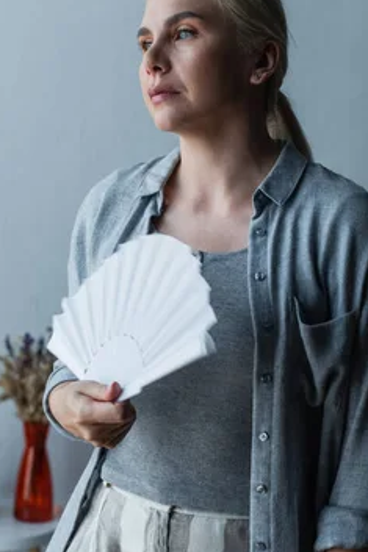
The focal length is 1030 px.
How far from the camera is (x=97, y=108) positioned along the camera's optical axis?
8.47 ft

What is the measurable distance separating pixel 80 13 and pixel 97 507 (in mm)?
1610

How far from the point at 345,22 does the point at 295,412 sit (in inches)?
66.7

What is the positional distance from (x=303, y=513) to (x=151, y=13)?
610 millimetres

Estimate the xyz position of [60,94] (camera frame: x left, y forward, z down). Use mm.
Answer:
(307, 2562, -451)

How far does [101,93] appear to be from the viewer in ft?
8.45

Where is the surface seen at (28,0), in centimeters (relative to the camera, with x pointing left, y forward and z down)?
(38, 252, -67)

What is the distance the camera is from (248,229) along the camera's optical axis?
1208mm

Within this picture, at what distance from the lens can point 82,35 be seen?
2545 millimetres

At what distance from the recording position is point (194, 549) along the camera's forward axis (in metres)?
1.12

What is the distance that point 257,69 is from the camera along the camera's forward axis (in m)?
1.25

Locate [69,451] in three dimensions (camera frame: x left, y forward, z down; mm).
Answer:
(295, 2673, 453)

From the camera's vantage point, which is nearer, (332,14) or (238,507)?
(238,507)

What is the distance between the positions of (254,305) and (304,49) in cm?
161

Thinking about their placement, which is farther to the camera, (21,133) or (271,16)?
(21,133)

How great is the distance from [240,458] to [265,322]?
6.1 inches

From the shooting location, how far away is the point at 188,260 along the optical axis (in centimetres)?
108

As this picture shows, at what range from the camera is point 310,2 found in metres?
2.60

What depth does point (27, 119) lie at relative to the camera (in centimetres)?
256

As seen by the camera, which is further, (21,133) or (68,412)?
(21,133)

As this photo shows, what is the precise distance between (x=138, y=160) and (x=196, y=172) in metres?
1.37
